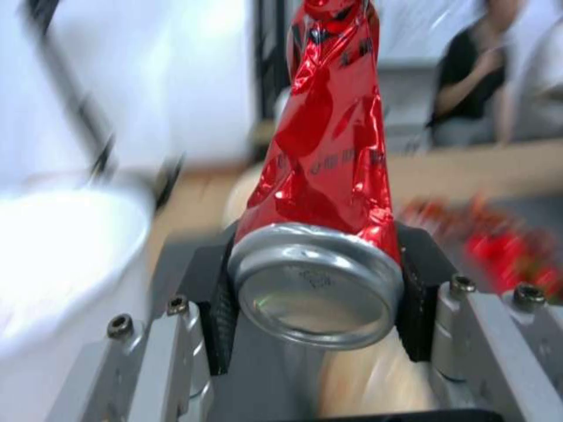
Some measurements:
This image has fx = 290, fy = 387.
| estimated depth of the spot at (417, 259) | 9.1 centimeters. |
| depth of the spot at (207, 311) | 8.5 centimeters. |
